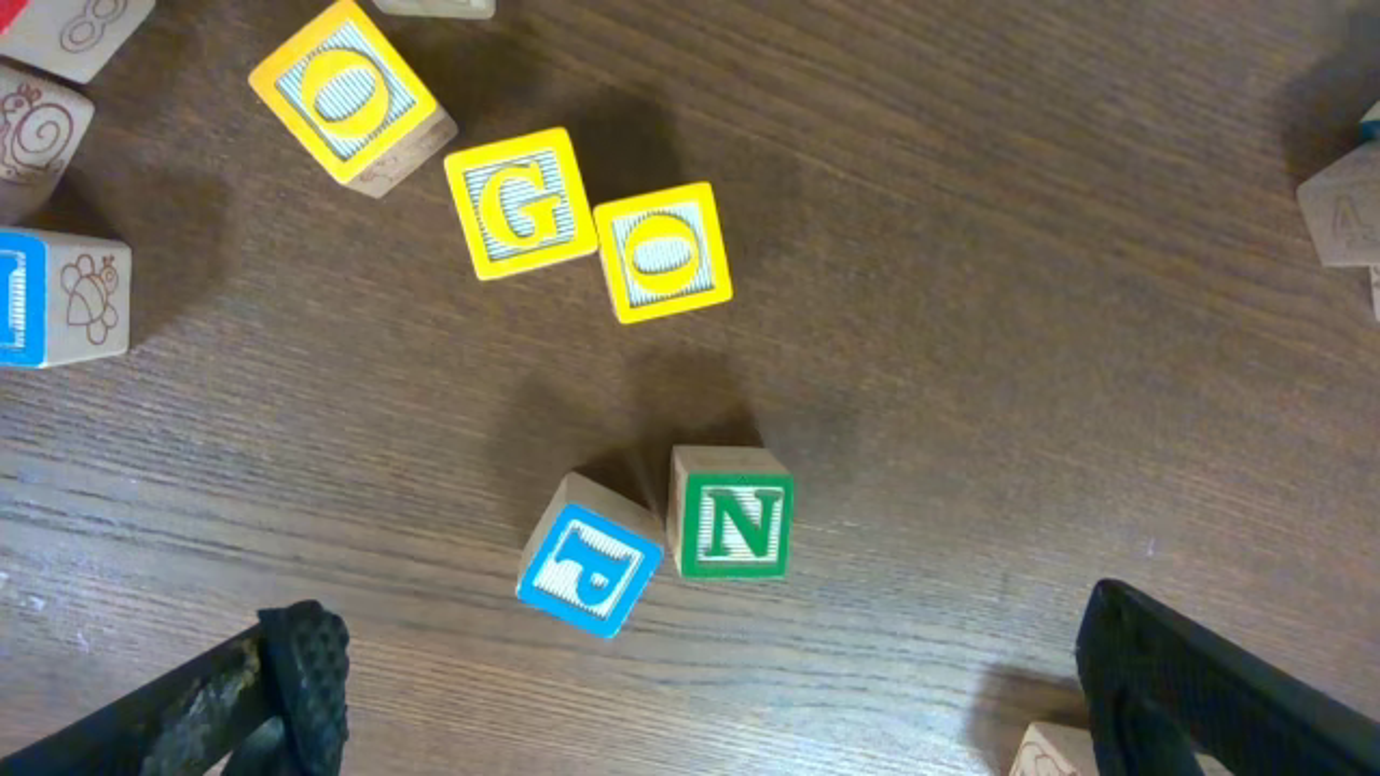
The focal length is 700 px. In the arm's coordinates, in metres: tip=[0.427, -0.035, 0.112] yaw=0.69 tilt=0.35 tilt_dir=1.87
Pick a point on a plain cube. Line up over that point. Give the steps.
Plain cube: at (65, 270)
Going straight down, the gripper lands at: (632, 448)
Offset right in the image ~ -0.133 m
Offset up in the image ~ 0.050 m
Image right, in the arm's axes = (cos(yaw), sin(yaw)) = (cos(0.69), sin(0.69)) = (0.771, 0.637)
Image up, in the arm's axes = (-sin(yaw), cos(yaw)) = (-0.637, 0.771)
Move = offset right * image right + offset up * image up = -0.133 * (0.771, 0.637) + 0.050 * (-0.637, 0.771) = (-0.134, -0.046) m
New position = tip + move = (0.427, -0.035) + (-0.134, -0.046) = (0.293, -0.081) m
Distance to move = sqrt((-0.134)**2 + (-0.046)**2) = 0.142 m
Lined up to begin with (within 0.02 m)? 0.142 >= 0.02, so no
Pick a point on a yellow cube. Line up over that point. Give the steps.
Yellow cube: at (663, 255)
Going straight down, the gripper lands at: (632, 448)
Offset right in the image ~ 0.006 m
Offset up in the image ~ 0.056 m
Image right, in the arm's axes = (cos(yaw), sin(yaw)) = (cos(0.69), sin(0.69)) = (0.771, 0.637)
Image up, in the arm's axes = (-sin(yaw), cos(yaw)) = (-0.637, 0.771)
Move = offset right * image right + offset up * image up = 0.006 * (0.771, 0.637) + 0.056 * (-0.637, 0.771) = (-0.031, 0.047) m
New position = tip + move = (0.427, -0.035) + (-0.031, 0.047) = (0.396, 0.012) m
Distance to move = sqrt((-0.031)**2 + 0.047**2) = 0.056 m
Lined up to begin with (within 0.02 m)? 0.056 >= 0.02, so no
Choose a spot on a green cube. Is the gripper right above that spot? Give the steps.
Green cube: at (729, 516)
Going straight down, the gripper lands at: (632, 448)
Offset right in the image ~ 0.025 m
Offset up in the image ~ -0.013 m
Image right, in the arm's axes = (cos(yaw), sin(yaw)) = (cos(0.69), sin(0.69)) = (0.771, 0.637)
Image up, in the arm's axes = (-sin(yaw), cos(yaw)) = (-0.637, 0.771)
Move = offset right * image right + offset up * image up = 0.025 * (0.771, 0.637) + (-0.013) * (-0.637, 0.771) = (0.028, 0.006) m
New position = tip + move = (0.427, -0.035) + (0.028, 0.006) = (0.455, -0.029) m
Distance to move = sqrt(0.028**2 + 0.006**2) = 0.029 m
Lined up (within 0.02 m)? 0.029 >= 0.02, so no
